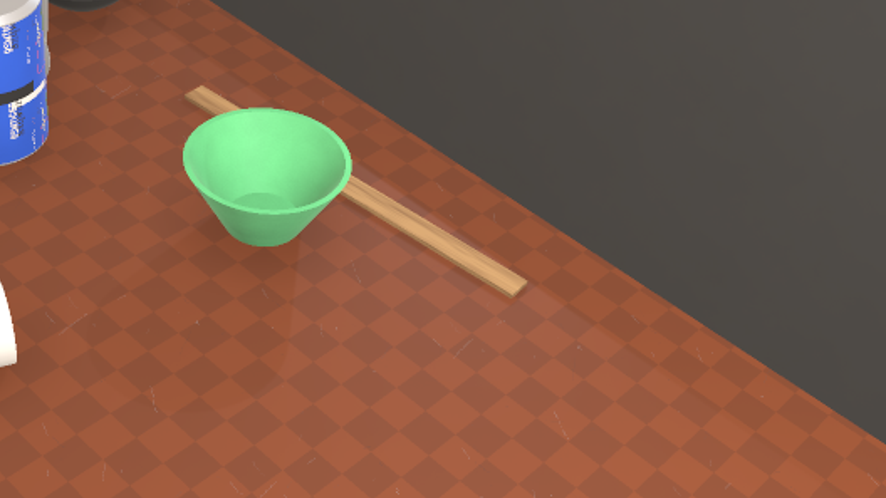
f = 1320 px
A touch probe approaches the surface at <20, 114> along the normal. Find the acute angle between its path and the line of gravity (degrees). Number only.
90

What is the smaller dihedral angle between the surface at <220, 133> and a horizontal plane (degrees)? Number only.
62

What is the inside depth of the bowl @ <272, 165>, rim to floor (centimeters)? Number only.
4.5

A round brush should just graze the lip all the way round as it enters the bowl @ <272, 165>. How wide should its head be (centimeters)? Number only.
9.3

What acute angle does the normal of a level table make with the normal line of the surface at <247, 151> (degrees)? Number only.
62

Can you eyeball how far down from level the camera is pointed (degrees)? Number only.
41

